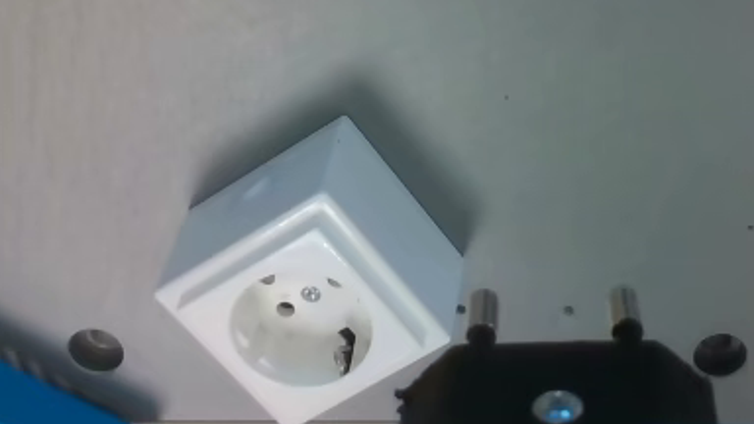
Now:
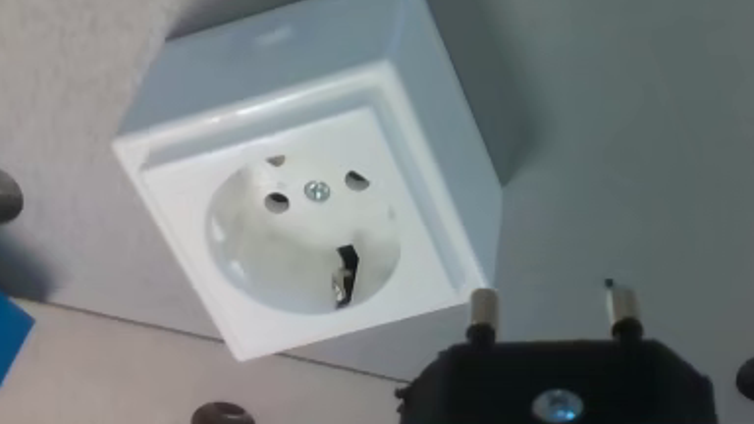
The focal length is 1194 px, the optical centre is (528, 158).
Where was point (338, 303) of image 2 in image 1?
[342, 372]
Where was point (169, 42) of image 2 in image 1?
[192, 209]
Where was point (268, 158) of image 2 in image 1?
[260, 279]
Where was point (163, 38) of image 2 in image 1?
[187, 207]
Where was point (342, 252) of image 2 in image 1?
[342, 333]
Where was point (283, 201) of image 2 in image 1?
[290, 306]
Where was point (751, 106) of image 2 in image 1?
[626, 151]
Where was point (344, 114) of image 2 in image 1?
[302, 237]
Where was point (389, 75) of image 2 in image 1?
[327, 201]
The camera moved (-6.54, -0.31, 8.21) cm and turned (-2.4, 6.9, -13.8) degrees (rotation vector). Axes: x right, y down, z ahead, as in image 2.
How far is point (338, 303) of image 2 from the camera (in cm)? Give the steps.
Match in image 1: (342, 372)
Lens distortion: small
Corrected for the turn = (342, 372) rotated by (2.4, -6.9, 13.8) degrees = (153, 258)
Parallax in x = 153 - 338 = -185 px
Pixels from centre = 153 - 528 = -375 px
Depth = (focal length × move right - pixels from centre × move ahead) / parallax = (1194 × (-6.54) - (-375) × 8.21) / (-185) = (-7808.76 - (-3078.75)) / (-185) = -4730.01 / (-185) = 25.6 cm
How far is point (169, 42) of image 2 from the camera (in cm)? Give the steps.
Match in image 1: (192, 209)
Lens distortion: small
Corrected for the turn = (192, 209) rotated by (2.4, -6.9, 13.8) degrees = (35, 58)
Parallax in x = 35 - 169 = -134 px
Pixels from centre = 35 - 528 = -493 px
Depth = (focal length × move right - pixels from centre × move ahead) / parallax = (1194 × (-6.54) - (-493) × 8.21) / (-134) = (-7808.76 - (-4047.53)) / (-134) = -3761.23 / (-134) = 28.1 cm
